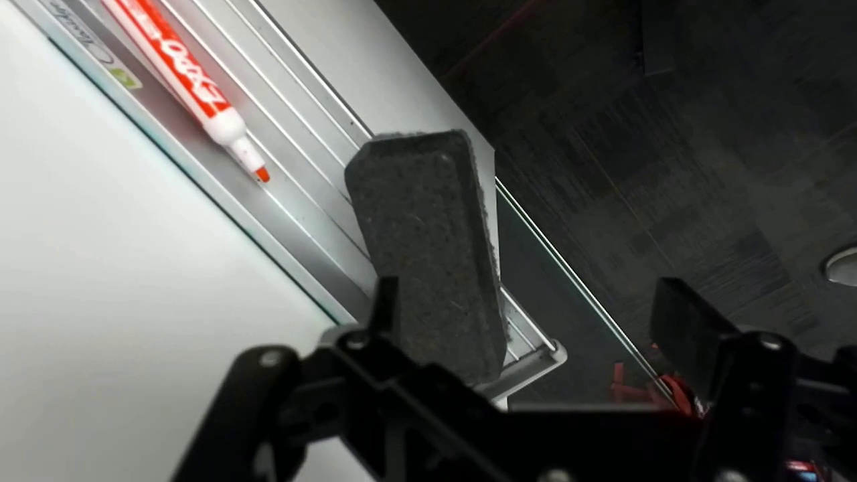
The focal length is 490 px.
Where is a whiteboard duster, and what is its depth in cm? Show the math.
Location: (428, 248)
Edges: (376, 271), (492, 247)
Size in the image = √((492 − 376)² + (271 − 247)²) = 118 px
Actual size ≈ 5.5 cm
Distance = focal length × actual size / size in the image = 490 × 5.5 / 118 = 22.8 cm
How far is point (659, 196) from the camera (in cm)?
133.7
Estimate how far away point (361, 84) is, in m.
0.64
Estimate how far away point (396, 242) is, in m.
0.22
